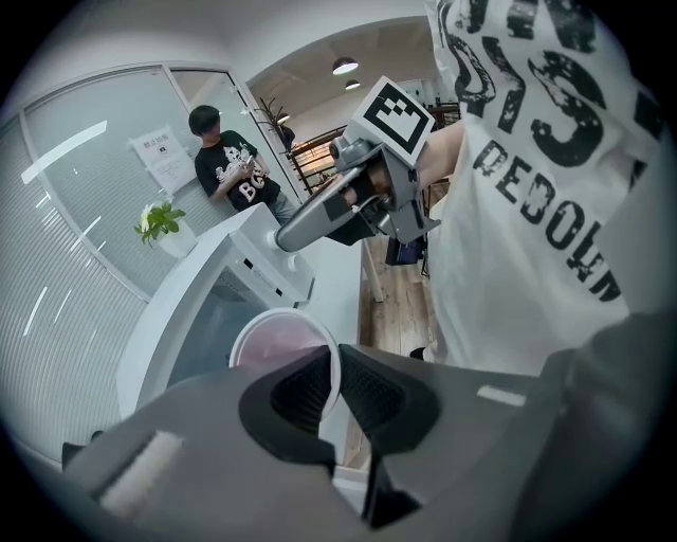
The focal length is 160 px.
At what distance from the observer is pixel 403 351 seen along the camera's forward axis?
86.6cm

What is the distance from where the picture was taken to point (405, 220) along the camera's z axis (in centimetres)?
16.0

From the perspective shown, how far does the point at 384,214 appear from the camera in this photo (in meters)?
0.163

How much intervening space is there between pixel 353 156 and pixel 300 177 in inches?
91.45

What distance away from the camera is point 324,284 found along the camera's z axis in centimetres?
43.7

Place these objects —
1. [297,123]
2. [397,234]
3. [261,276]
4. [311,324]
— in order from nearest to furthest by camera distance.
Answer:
[311,324], [397,234], [261,276], [297,123]

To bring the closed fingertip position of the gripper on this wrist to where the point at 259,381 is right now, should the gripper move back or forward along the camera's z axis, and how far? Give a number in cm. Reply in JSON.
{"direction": "back", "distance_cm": 5.6}

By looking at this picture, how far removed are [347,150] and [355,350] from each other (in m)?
0.172

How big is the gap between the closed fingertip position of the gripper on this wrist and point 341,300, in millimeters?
278

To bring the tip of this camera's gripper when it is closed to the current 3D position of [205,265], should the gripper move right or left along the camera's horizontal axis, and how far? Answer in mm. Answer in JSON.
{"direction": "left", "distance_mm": 204}

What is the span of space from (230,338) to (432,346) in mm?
877

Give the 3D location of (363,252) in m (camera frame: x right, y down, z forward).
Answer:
(0.086, -0.046, 0.487)

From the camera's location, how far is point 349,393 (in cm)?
9.0

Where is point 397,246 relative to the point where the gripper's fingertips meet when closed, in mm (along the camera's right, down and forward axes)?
(79, -84, 105)

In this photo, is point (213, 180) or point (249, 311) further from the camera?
point (213, 180)

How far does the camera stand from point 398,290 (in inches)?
45.07

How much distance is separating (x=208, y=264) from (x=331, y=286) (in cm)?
28.9

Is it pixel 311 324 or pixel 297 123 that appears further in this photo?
pixel 297 123

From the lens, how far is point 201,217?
2.973 feet

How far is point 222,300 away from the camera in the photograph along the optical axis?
0.383 meters

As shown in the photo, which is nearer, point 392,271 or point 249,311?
point 249,311

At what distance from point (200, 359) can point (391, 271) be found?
4.221 ft

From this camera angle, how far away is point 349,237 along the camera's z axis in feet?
0.697

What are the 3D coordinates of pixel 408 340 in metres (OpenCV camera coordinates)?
(0.459, 0.458, 0.897)

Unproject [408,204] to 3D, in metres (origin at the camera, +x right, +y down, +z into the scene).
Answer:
(0.077, -0.066, 0.152)

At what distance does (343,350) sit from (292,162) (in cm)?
252.1

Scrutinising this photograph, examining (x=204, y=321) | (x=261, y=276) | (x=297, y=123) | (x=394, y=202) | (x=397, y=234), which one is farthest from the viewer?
(x=297, y=123)
